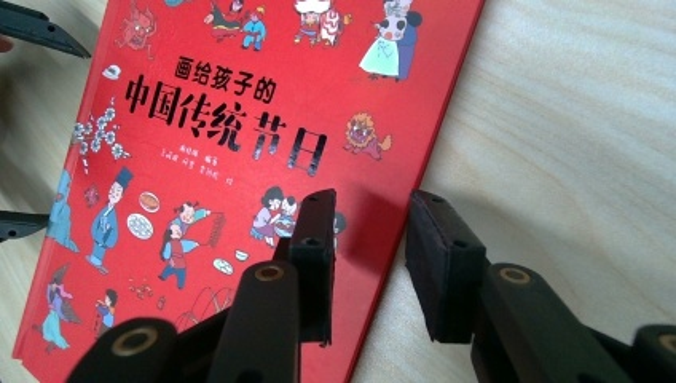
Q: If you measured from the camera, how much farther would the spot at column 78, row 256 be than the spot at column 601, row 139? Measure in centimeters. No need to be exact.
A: approximately 8 cm
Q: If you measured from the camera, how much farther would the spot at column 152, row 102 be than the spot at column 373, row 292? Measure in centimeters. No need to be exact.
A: approximately 4 cm
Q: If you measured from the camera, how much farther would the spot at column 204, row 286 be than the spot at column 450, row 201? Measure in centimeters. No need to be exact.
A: approximately 3 cm
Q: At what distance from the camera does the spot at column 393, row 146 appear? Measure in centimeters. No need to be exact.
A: approximately 10 cm
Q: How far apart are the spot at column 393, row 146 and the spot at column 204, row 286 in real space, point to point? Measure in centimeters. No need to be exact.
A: approximately 10 cm
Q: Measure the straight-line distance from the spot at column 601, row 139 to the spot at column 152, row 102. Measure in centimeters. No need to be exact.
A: approximately 18 cm
